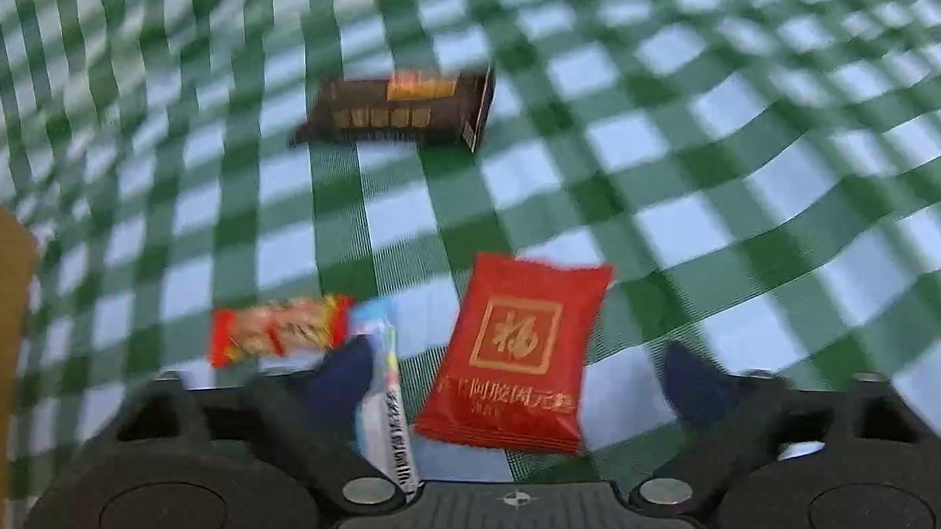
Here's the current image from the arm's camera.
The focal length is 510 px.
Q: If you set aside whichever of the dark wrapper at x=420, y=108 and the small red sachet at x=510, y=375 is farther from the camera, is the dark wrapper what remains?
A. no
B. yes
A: A. no
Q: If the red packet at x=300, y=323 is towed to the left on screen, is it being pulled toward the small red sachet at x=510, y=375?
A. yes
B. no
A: B. no
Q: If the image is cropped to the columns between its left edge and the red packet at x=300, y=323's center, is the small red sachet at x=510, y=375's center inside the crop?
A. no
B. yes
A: A. no
